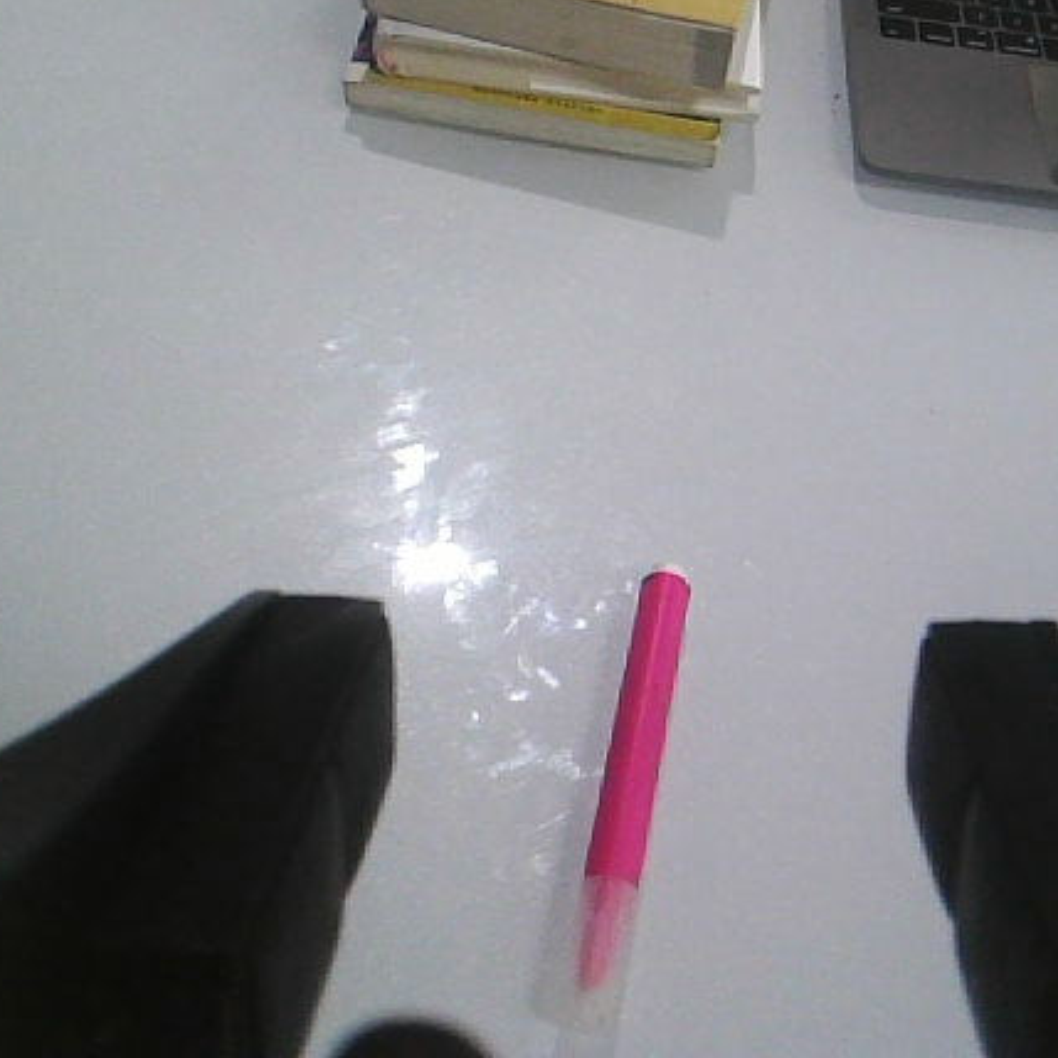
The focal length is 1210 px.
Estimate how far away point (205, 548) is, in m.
0.372
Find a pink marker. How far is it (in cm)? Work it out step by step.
Position in the image: (615, 859)
Edge pixels: (590, 993), (670, 569)
Span in the image = √((670 - 590)² + (993 - 569)²) = 431 px
True span ≈ 11.8 cm
Depth = focal length · true span / span in the image = 1210 · 11.8 / 431 = 33.1 cm
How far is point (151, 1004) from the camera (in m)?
0.073
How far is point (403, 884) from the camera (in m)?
0.323
